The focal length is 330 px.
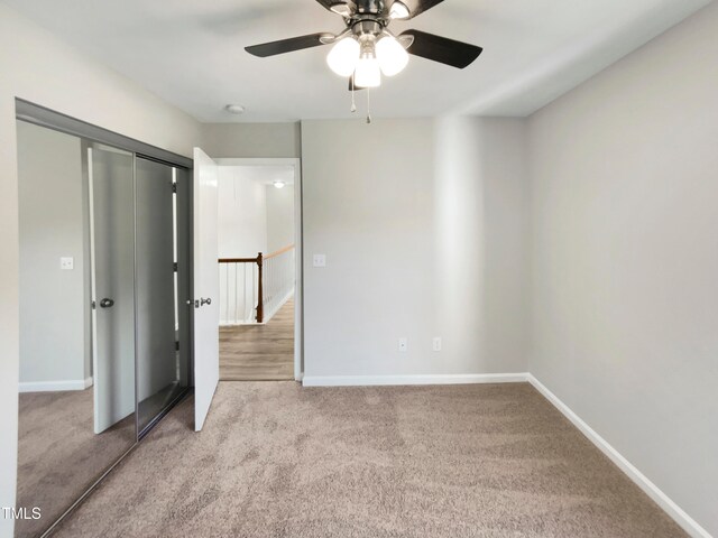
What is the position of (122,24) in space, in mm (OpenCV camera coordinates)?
(-1132, -1175, 1602)

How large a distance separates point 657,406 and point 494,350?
1.37 meters

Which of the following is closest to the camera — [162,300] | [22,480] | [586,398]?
[22,480]

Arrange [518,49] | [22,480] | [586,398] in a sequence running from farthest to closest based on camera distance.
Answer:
[586,398]
[518,49]
[22,480]

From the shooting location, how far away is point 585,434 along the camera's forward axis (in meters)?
2.26

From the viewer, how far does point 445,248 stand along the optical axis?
2996mm

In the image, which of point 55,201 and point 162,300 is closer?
point 55,201

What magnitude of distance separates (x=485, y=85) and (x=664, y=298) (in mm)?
1677

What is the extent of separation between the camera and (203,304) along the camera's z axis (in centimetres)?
246

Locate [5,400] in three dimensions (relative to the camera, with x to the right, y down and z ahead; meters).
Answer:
(-1.48, 0.55, 1.39)

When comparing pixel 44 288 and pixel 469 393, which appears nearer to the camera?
pixel 44 288

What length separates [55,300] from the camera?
1.69m

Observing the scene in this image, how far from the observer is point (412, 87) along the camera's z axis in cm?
230

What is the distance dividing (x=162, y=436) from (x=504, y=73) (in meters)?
3.32

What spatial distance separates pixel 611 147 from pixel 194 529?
9.95 ft

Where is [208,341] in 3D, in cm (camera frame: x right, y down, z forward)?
(-118, 57, 262)

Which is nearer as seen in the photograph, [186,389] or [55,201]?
[55,201]

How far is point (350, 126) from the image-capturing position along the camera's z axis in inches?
115

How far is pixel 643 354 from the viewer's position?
1821 millimetres

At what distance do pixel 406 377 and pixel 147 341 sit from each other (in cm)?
216

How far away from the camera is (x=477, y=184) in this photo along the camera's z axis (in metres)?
2.96

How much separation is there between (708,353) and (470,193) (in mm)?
1899

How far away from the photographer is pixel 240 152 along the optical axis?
3.05 meters
